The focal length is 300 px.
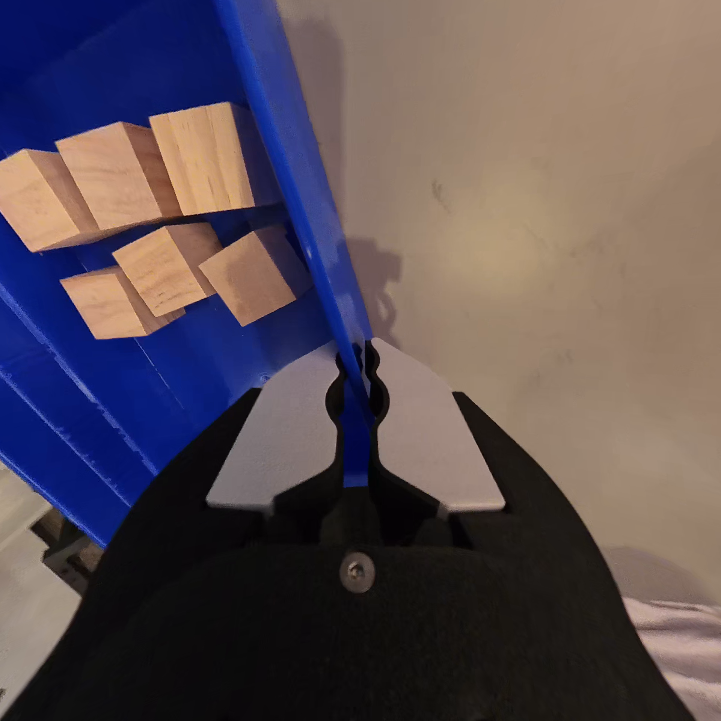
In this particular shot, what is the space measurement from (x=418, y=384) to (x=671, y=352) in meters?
0.196

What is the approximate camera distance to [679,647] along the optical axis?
1.026 feet

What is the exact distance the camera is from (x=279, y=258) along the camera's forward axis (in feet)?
0.528

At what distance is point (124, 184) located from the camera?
14.6cm

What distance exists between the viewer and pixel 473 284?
0.185m

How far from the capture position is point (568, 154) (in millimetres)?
148

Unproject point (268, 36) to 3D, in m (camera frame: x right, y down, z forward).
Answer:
(-0.029, -0.103, 0.096)

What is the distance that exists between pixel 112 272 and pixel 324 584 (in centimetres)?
20.4

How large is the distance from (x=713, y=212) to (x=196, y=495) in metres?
0.250

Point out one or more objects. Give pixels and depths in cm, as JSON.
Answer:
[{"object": "grey table", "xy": [546, 195], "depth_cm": 15.7}, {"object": "blue plastic bin", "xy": [273, 117], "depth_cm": 7.9}]

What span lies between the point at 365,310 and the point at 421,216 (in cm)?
6.2

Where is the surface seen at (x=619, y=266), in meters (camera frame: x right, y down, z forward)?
(0.145, -0.053, 0.169)

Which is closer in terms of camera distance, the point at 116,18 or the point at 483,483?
the point at 483,483

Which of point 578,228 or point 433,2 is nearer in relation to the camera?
point 433,2

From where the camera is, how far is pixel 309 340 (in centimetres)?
21.4

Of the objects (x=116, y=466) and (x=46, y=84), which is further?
(x=116, y=466)

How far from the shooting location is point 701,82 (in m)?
0.130

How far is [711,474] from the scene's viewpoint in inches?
8.99
